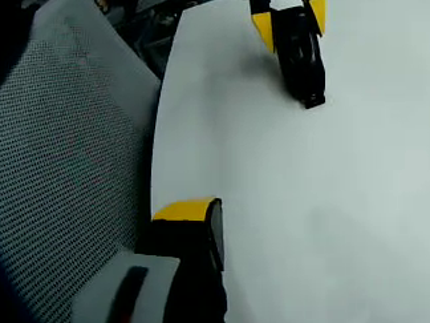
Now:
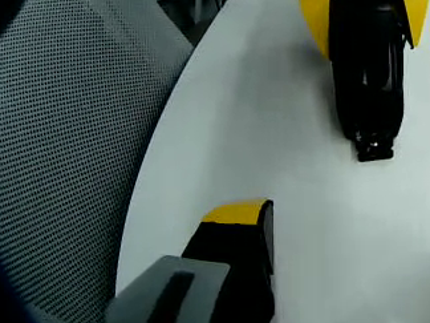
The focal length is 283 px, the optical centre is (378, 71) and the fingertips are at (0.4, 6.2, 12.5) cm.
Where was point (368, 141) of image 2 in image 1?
[309, 95]
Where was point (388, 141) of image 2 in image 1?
[321, 93]
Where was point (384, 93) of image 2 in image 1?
[311, 65]
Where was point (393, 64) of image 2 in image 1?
[313, 45]
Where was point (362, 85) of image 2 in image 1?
[300, 58]
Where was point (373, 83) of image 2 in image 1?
[305, 56]
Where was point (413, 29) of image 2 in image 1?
[320, 25]
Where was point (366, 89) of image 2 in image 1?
[302, 62]
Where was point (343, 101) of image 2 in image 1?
[289, 73]
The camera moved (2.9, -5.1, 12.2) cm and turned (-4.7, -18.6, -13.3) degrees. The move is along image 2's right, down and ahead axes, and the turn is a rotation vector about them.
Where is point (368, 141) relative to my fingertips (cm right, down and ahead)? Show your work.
Match in image 1: (309, 95)
Lens distortion: small
Corrected for the turn = (309, 95) rotated by (4.7, 18.6, 13.3) degrees = (401, 66)
Shift in y = 66 − 141 = -75 px
Pixels from centre = 66 − 71 = -5 px
Depth = (focal length × move down − pixels from centre × move ahead) ÷ shift = (283 × (-5.1) − (-5) × 12.2) ÷ (-75) = (-1443.3 − (-61)) ÷ (-75) = -1382.3 ÷ (-75) = 18.4 cm
Right of the camera ≈ -0.7 cm
Down from the camera ≈ 4.7 cm
Offset = (right, down, depth) − fingertips = (-0.7, 4.7, 18.4) − (0.4, 6.2, 12.5) = (-1.1, -1.5, 5.9) cm
If I closed now, would that point be between the fingertips? no
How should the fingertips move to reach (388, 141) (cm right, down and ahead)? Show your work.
Match in image 1: (321, 93)
Lens distortion: small
Corrected for the turn = (321, 93) rotated by (4.7, 18.6, 13.3) degrees = (412, 67)
Shift in y = 67 − 141 = -74 px
Pixels from centre = 67 − 71 = -4 px
Depth = (focal length × move down − pixels from centre × move ahead) ÷ shift = (283 × (-5.1) − (-4) × 12.2) ÷ (-74) = (-1443.3 − (-48.8)) ÷ (-74) = -1394.5 ÷ (-74) = 18.8 cm
Right of the camera ≈ 0.6 cm
Down from the camera ≈ 4.8 cm
Offset = (right, down, depth) − fingertips = (0.6, 4.8, 18.8) − (0.4, 6.2, 12.5) = (0.2, -1.4, 6.3) cm
If I closed now, would that point be between the fingertips? no
